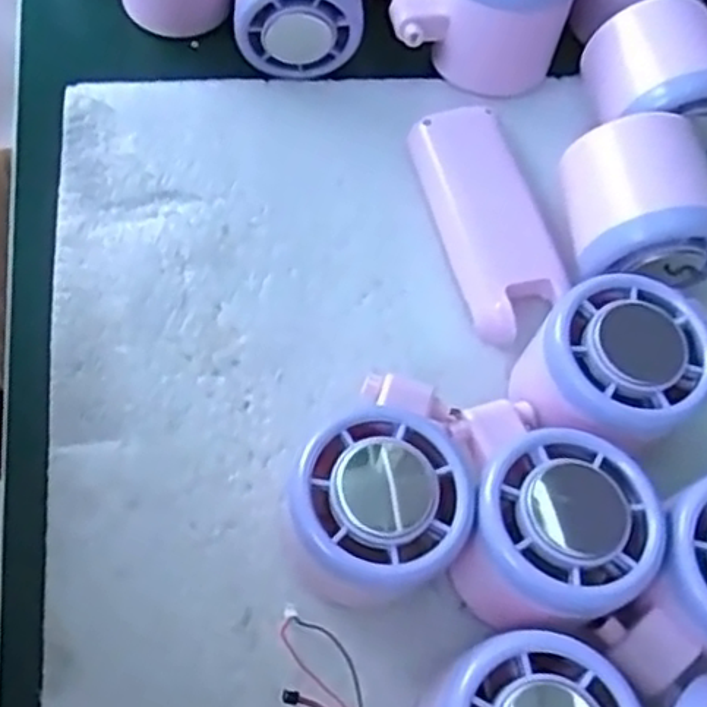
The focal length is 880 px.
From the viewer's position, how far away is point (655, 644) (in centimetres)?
28.7

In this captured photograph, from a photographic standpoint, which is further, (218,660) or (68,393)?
(68,393)

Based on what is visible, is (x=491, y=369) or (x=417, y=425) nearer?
(x=417, y=425)

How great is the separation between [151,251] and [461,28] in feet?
0.555

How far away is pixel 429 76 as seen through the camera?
41.4 centimetres

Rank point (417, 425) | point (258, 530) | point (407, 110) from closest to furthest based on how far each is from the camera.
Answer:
point (417, 425) < point (258, 530) < point (407, 110)

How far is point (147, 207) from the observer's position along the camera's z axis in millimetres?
362

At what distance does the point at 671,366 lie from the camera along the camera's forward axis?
29.8 centimetres

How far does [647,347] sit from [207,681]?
18.2cm

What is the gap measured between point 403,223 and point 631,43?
5.11 inches

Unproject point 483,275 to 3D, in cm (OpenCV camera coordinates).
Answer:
(5.1, -3.1, 35.7)

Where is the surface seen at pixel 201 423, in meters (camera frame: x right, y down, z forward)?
(-0.057, 0.026, 0.326)

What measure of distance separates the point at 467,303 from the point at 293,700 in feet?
0.530

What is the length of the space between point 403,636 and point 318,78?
24.4cm

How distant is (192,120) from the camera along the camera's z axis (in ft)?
1.260

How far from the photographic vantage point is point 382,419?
0.924 feet

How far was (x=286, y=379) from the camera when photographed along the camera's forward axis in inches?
13.22

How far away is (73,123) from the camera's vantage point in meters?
0.380

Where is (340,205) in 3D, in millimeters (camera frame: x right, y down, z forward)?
(-6, -63, 374)

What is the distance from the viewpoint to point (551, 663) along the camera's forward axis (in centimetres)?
25.4

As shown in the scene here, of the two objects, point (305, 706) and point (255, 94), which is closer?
point (305, 706)

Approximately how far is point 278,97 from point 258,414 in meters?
0.156

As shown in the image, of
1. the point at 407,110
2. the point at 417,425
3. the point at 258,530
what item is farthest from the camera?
the point at 407,110
